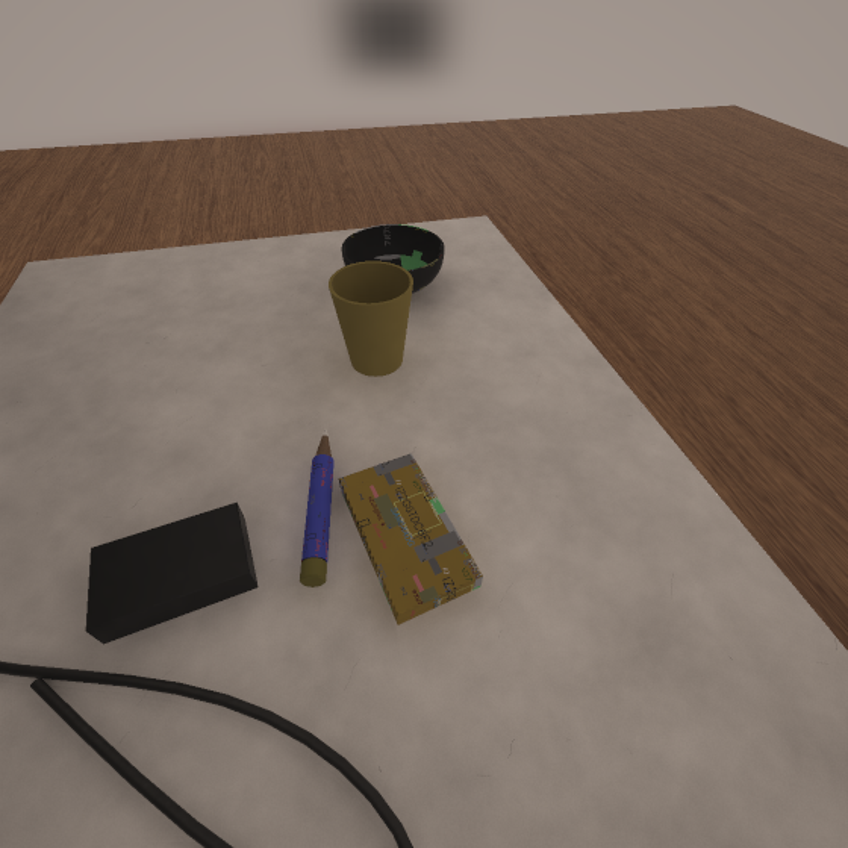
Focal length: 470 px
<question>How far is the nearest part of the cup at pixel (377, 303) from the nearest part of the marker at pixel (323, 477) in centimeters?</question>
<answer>approximately 8 cm</answer>
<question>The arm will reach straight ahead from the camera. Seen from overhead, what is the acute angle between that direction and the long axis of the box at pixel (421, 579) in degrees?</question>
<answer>approximately 26°</answer>
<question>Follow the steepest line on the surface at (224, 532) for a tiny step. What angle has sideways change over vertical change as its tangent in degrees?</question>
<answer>approximately 90°</answer>
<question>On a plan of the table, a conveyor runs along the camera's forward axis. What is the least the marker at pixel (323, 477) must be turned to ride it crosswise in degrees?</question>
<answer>approximately 85°</answer>
